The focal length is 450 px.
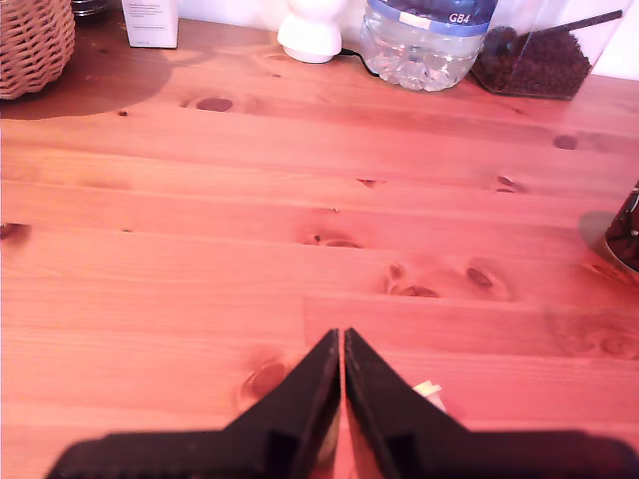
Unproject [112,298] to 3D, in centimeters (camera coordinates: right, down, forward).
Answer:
(-13.4, 3.9, 29.6)

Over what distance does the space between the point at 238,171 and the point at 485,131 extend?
284 mm

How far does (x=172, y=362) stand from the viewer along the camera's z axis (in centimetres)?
27.1

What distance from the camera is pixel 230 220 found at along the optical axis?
0.360 m

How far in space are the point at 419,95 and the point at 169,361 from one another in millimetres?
426

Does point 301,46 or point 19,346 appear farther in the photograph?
point 301,46

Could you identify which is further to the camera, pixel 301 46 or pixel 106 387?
pixel 301 46

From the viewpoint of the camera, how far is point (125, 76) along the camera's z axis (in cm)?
49.4

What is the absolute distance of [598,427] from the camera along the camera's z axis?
27.5 cm

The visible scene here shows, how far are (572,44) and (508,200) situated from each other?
25.7cm

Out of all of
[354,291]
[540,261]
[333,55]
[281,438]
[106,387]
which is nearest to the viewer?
[281,438]

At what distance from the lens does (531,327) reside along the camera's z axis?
0.322m

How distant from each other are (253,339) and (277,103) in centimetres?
29.7

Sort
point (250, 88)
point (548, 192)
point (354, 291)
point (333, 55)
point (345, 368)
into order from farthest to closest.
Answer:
point (333, 55)
point (250, 88)
point (548, 192)
point (354, 291)
point (345, 368)

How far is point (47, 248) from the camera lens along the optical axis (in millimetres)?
317

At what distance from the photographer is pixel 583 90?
2.022 feet

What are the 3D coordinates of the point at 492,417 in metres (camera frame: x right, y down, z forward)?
(0.104, 0.106, 0.272)

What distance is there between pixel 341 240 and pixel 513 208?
17.2 cm

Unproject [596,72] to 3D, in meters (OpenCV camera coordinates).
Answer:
(0.402, -0.243, 0.658)

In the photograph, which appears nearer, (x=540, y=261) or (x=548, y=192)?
(x=540, y=261)

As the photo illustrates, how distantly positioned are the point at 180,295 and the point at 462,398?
192 mm

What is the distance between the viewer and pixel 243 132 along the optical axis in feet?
1.468

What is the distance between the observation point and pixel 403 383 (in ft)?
0.318
